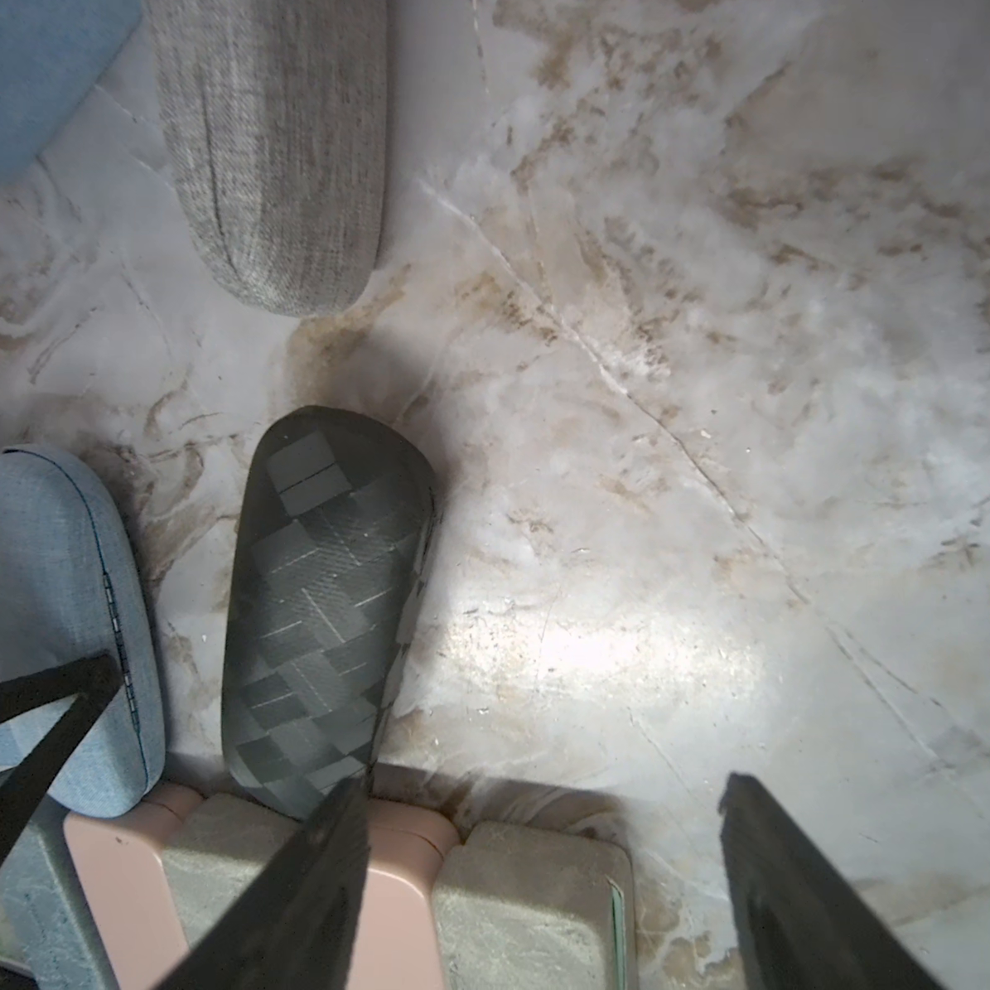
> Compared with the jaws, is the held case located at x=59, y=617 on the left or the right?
left
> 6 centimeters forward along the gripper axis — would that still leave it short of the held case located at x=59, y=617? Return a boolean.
True
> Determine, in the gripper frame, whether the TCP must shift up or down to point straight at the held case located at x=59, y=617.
Down
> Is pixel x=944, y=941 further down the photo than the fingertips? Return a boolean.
True
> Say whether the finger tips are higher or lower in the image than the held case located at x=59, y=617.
Lower
